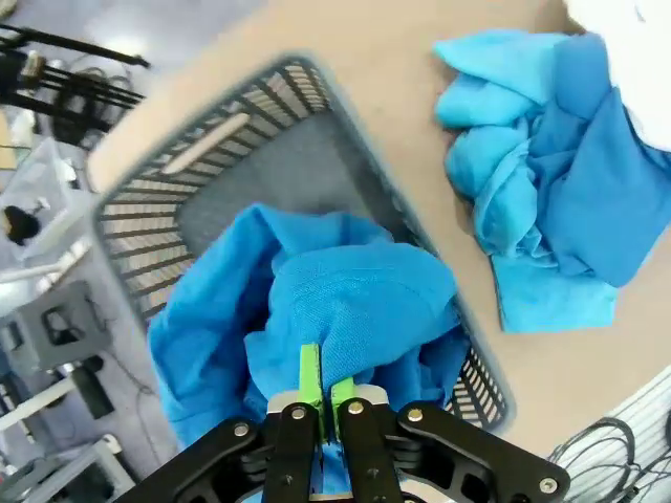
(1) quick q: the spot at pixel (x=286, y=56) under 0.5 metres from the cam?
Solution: yes
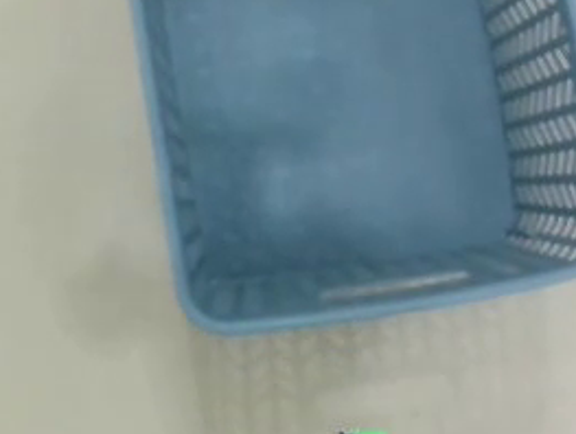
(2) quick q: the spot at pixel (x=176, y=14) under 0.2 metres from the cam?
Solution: no
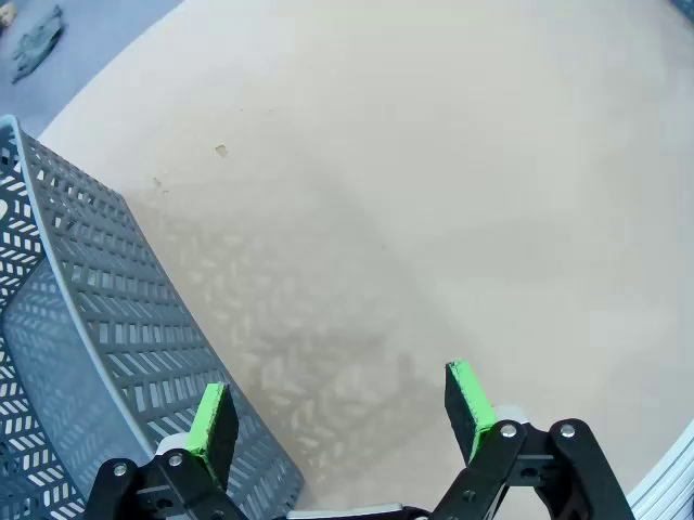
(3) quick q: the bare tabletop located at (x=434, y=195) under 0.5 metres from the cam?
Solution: yes
